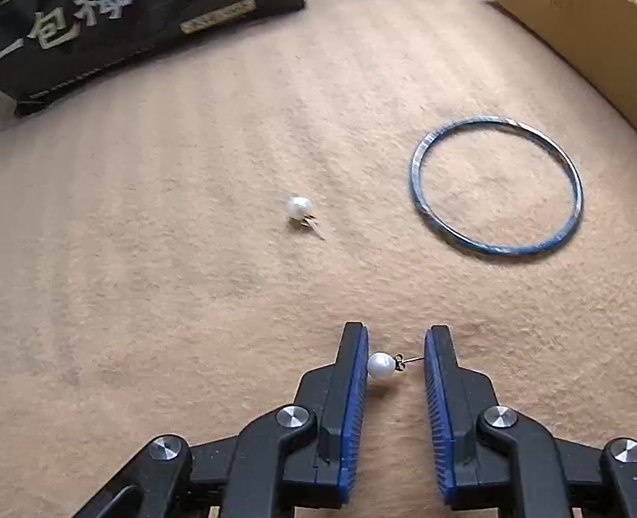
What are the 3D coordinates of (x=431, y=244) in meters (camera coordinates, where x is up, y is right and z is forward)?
(0.005, 0.040, 0.143)

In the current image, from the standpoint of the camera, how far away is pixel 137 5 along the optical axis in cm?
20.1

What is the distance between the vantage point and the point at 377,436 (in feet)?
0.39

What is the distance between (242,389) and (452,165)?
116 millimetres

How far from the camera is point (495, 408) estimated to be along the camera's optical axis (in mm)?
78

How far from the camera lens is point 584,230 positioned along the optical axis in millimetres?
134

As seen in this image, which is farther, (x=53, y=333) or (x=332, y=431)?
(x=53, y=333)

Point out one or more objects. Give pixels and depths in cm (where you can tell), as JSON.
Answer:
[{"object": "dark blue bangle", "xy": [495, 248]}, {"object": "pearl earring", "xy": [381, 366], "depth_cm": 11.9}]

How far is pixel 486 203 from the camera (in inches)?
5.77

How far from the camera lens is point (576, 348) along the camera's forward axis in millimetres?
116

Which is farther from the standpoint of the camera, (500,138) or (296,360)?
(500,138)

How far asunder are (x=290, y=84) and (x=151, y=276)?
0.370 feet

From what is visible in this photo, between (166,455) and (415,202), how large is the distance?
12.0cm

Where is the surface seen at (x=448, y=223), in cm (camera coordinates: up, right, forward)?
(1.3, 4.7, 14.6)

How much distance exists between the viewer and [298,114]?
0.18m

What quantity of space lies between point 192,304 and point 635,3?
21.0 centimetres

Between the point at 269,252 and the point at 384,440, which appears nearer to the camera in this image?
the point at 384,440

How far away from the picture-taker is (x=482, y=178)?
0.499ft
